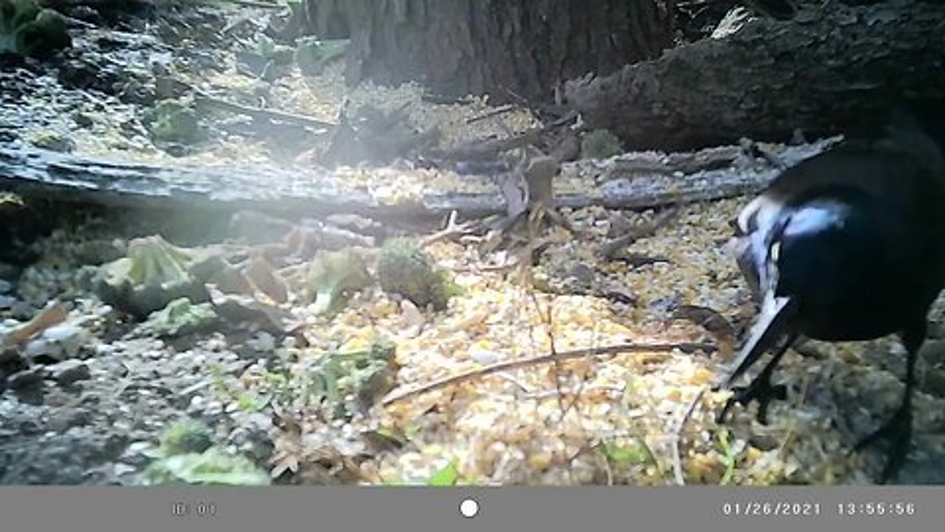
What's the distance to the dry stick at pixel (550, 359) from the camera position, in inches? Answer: about 41.9 inches
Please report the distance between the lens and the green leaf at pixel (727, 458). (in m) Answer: about 1.041 meters
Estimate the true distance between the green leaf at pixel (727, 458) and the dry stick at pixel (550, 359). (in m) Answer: about 0.110 meters
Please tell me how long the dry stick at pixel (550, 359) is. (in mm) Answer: about 188 millimeters
